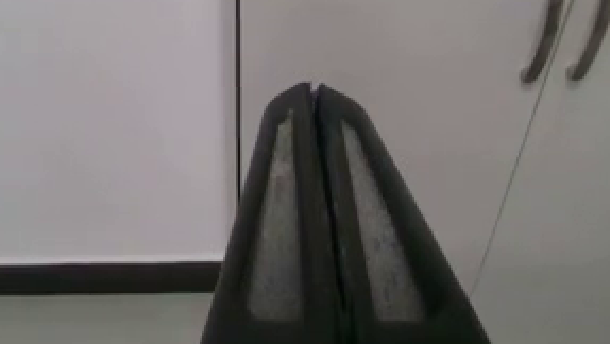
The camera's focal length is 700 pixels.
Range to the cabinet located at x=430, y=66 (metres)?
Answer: Roughly 0.529m.
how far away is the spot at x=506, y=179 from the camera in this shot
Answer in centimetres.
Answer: 62.9cm from the camera.
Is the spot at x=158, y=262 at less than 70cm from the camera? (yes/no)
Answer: no
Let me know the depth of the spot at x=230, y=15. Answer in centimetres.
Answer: 45.9cm from the camera.
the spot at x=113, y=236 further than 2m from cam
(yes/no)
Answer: no
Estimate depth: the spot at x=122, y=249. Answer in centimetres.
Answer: It's about 103.8cm away.
